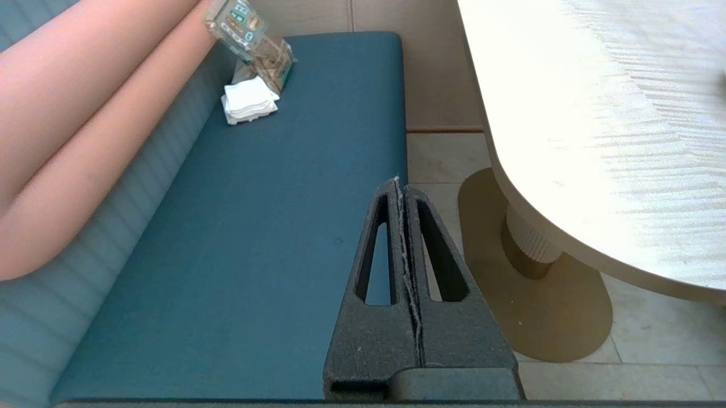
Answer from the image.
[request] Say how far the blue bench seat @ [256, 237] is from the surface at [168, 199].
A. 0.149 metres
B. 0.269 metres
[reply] B
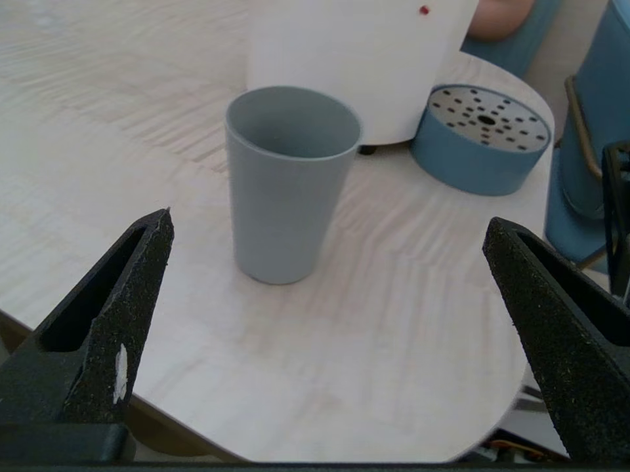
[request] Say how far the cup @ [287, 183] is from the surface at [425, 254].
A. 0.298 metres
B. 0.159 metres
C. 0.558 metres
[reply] B
